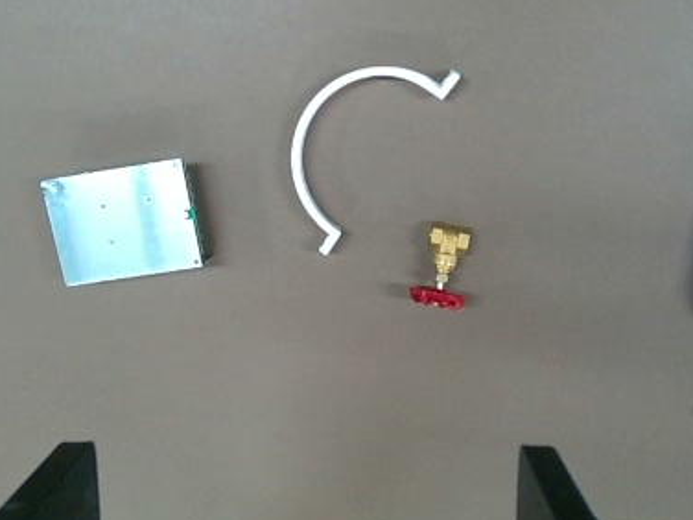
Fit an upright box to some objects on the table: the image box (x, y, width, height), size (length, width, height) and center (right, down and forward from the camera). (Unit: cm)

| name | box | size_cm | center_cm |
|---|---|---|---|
| brass valve | [429, 223, 43, 67] | [5.2, 3.4, 2.9] | [9.2, -0.6, 64.9] |

